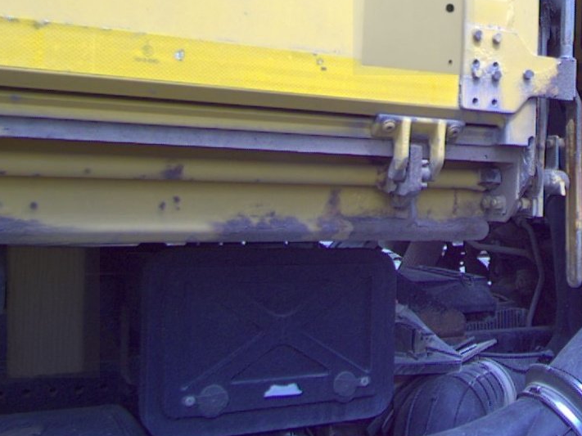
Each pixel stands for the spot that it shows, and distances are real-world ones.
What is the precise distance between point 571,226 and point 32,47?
1.36 meters

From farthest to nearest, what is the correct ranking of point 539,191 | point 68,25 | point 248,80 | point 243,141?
1. point 539,191
2. point 248,80
3. point 68,25
4. point 243,141

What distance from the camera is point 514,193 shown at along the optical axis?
8.63 feet

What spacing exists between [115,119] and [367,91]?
0.55 metres

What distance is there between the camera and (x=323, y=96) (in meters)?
1.48

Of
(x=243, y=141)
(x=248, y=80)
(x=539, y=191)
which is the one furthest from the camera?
(x=539, y=191)

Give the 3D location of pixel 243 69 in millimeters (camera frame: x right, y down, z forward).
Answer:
(-79, -253, 1452)

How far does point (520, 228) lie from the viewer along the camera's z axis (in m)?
2.59

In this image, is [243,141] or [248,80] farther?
[248,80]

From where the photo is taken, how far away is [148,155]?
4.20 feet

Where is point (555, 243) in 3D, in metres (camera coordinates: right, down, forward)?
(0.73, 0.07, 2.15)

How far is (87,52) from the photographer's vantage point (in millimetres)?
1364

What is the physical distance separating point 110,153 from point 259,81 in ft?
1.05

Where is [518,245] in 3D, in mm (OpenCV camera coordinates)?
(731, 89, 2519)

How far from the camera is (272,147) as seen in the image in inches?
44.3

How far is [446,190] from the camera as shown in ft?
9.10

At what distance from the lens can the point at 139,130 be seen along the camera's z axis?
4.25 feet

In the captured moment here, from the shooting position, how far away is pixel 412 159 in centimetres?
124

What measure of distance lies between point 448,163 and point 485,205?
5.18 feet

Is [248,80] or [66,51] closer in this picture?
[66,51]

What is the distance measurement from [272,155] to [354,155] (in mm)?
127

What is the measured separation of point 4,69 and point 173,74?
253 mm

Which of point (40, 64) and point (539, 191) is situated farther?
point (539, 191)
